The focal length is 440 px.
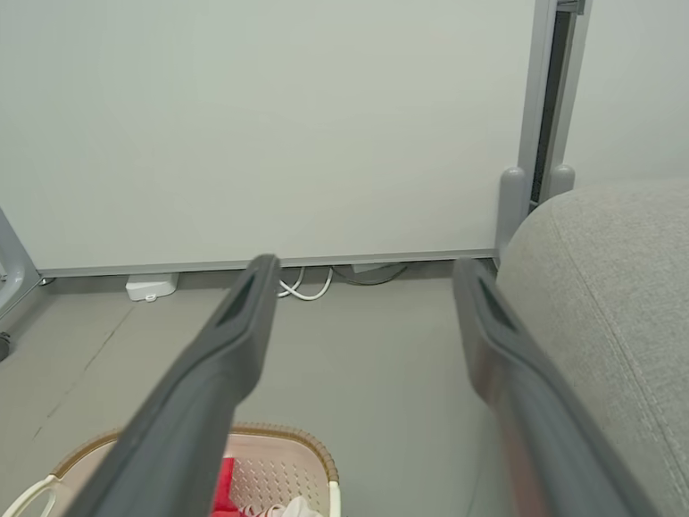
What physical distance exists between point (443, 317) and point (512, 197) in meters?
0.244

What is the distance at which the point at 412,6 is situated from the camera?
1.901 ft

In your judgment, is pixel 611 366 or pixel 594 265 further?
pixel 594 265

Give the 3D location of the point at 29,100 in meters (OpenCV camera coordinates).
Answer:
(-0.504, -0.253, 0.701)

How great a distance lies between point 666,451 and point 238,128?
2.196ft

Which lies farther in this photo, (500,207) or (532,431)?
(500,207)

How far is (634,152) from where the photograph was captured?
667mm

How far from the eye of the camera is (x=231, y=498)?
0.511 meters

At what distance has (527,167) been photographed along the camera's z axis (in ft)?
2.305

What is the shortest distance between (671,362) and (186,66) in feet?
2.254

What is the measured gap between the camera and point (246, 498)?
50.9cm

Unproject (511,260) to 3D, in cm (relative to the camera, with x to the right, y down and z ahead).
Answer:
(17.6, 0.2, 44.9)

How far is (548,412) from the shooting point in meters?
0.065

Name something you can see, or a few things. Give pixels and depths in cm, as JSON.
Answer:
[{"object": "basket", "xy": [285, 456], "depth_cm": 46.0}]

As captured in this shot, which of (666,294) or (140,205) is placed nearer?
(666,294)

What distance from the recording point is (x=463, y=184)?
727 millimetres

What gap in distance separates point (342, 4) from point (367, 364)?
21.18 inches

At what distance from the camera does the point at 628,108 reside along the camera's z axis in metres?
0.628
